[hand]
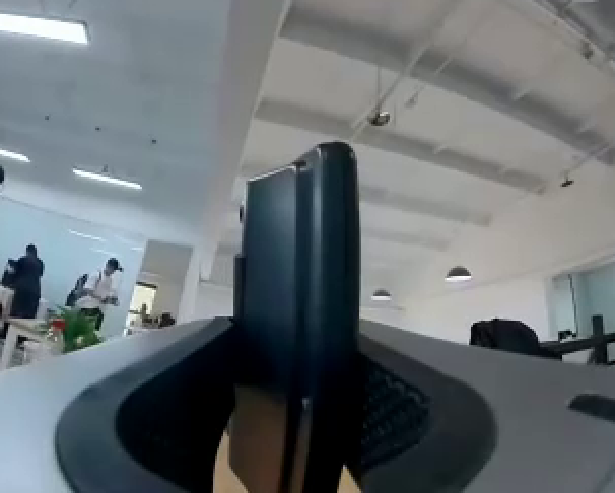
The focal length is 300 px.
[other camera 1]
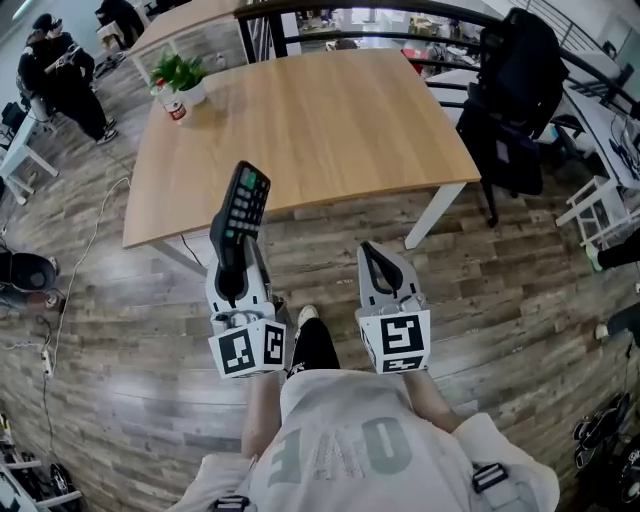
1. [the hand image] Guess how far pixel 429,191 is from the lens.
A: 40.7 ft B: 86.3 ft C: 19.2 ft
C: 19.2 ft
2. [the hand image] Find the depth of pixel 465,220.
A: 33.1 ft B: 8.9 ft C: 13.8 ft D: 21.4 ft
D: 21.4 ft
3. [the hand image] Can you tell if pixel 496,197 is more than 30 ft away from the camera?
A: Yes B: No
B: No
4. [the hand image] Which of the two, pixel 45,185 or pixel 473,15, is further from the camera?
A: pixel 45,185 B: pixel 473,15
A: pixel 45,185
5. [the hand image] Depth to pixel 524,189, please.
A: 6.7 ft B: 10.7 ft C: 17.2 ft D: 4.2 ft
C: 17.2 ft
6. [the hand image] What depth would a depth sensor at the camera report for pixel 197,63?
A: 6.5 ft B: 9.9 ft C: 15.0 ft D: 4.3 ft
B: 9.9 ft
